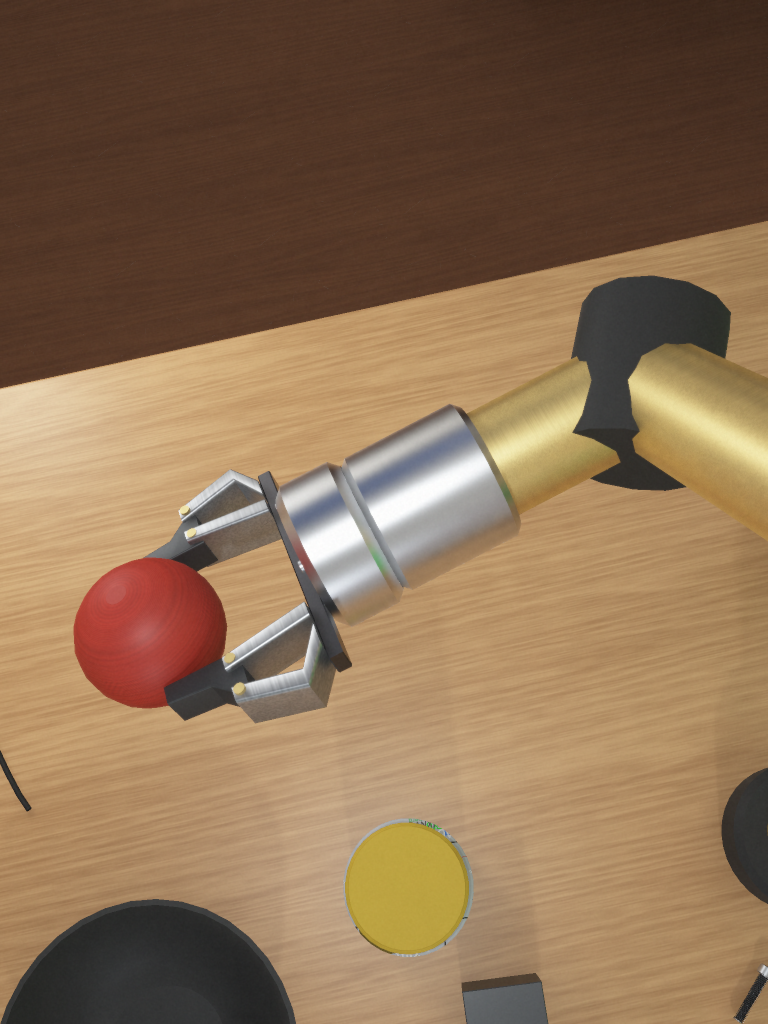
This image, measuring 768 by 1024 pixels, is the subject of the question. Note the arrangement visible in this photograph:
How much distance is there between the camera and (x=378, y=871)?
51.3 centimetres

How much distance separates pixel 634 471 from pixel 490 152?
1540mm

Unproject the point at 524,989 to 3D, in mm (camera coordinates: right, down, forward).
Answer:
(73, 248, 541)

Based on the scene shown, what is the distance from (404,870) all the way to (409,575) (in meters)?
0.186

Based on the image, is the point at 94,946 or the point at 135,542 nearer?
the point at 94,946

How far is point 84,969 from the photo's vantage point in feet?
1.892

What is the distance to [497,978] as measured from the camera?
579 millimetres

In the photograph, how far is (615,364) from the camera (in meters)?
0.398

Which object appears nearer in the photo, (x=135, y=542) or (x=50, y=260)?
(x=135, y=542)

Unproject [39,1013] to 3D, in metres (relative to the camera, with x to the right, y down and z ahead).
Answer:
(-0.186, 0.271, 0.563)

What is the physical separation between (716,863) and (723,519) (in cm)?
20.7

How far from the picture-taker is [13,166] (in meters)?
1.883

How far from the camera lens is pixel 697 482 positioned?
355 millimetres

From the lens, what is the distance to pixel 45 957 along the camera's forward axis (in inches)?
21.83

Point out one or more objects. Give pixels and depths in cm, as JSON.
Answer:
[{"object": "bolt", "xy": [752, 993], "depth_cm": 56.6}]

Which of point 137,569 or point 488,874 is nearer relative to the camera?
point 137,569

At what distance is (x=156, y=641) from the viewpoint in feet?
1.290

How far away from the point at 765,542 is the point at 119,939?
1.473 ft
